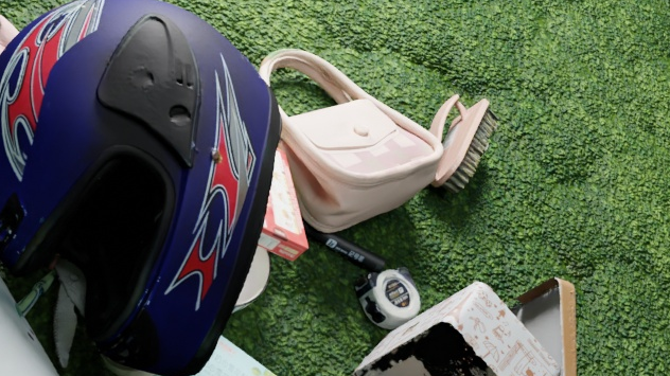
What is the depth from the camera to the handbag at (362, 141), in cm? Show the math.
Edge pixels: (287, 48), (343, 230)
Actual span parallel to the image plane ≈ 22.4 cm
Span in pixels = sqrt((343 - 287)^2 + (230 - 48)^2) = 190 px
Focal length ≈ 970 px
Distance from the camera = focal length * actual span / span in pixels = 970 * 22.4 / 190 = 114.4 cm
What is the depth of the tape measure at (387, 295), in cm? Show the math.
Edge pixels: (371, 272), (398, 326)
Actual span parallel to the image plane ≈ 6.9 cm
Span in pixels = sqrt((398 - 371)^2 + (326 - 272)^2) = 60 px
Distance from the camera = focal length * actual span / span in pixels = 970 * 6.9 / 60 = 111.5 cm
